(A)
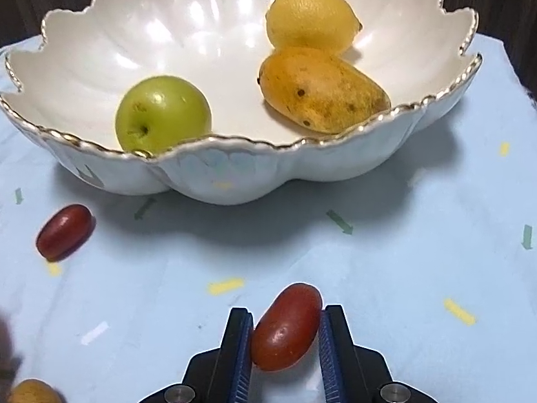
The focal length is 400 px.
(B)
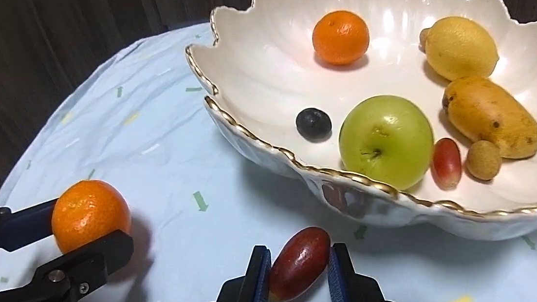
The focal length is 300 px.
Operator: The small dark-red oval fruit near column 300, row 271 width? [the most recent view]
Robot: The span of the small dark-red oval fruit near column 300, row 271 from edge to edge is 0.7 in.
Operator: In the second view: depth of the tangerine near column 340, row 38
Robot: Relative to the camera, the tangerine near column 340, row 38 sits at a depth of 8.4 in.
